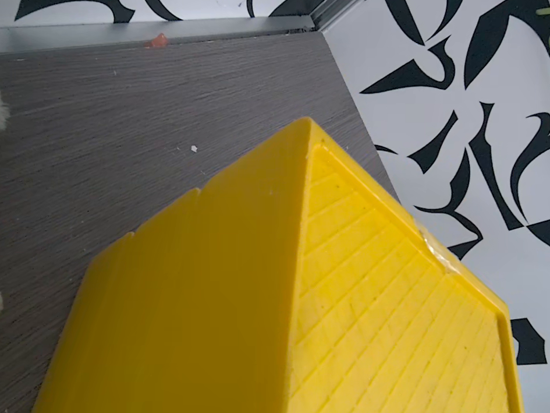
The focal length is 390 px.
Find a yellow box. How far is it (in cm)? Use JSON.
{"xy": [281, 360], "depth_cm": 11.7}
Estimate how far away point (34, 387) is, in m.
0.255
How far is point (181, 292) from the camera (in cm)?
17.9
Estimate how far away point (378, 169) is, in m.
0.705
